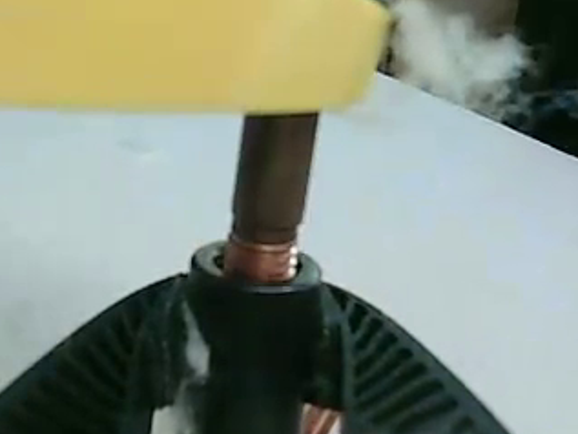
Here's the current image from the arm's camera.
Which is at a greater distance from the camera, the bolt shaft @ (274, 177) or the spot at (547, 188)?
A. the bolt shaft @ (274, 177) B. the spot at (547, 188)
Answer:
B
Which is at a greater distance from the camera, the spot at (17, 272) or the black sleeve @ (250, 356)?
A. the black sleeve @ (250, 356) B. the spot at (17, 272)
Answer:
B
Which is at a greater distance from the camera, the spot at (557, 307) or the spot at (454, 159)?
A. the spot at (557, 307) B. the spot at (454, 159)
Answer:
B
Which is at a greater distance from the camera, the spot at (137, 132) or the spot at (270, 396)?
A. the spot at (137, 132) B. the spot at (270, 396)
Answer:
A
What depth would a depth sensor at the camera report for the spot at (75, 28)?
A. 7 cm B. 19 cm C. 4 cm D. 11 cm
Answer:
A
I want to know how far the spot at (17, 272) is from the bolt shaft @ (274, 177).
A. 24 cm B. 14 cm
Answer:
A
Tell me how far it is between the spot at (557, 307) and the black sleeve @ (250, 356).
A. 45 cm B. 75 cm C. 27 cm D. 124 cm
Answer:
C
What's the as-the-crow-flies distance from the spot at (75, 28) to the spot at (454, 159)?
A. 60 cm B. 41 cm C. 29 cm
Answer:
B
